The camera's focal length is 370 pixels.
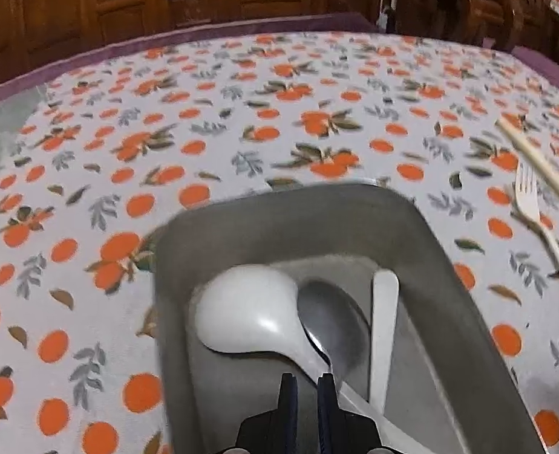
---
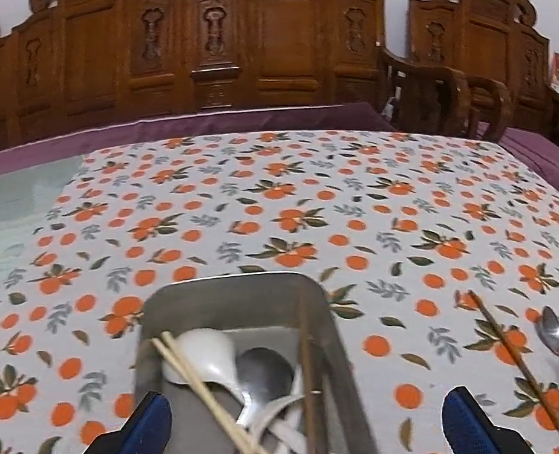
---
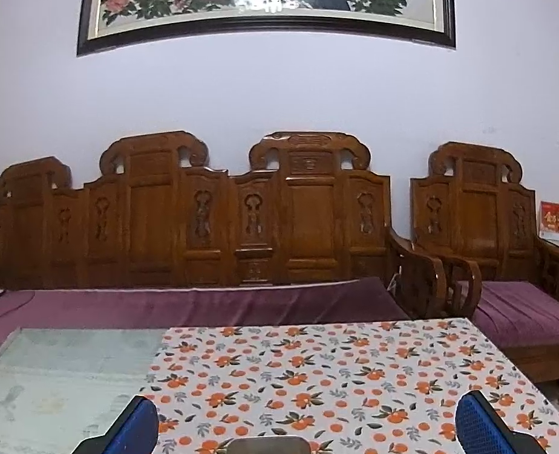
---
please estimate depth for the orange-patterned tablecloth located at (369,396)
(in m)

Maybe 0.644 m.

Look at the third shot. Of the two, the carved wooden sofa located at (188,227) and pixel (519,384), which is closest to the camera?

Pixel (519,384) sits closer.

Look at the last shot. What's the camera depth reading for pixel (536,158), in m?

Close to 1.592 m.

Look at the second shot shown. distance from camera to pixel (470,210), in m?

Looks like 0.453 m.

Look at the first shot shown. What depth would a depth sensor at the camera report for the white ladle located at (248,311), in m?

I'd estimate 0.162 m.

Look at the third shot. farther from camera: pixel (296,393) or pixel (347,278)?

My answer is pixel (347,278).

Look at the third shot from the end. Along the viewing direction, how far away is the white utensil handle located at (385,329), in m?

Around 0.173 m.

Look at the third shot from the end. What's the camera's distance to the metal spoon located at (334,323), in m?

Roughly 0.164 m.

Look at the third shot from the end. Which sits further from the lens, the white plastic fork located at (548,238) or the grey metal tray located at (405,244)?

That's the white plastic fork.

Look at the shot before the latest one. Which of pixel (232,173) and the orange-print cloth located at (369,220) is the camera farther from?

Probably pixel (232,173).

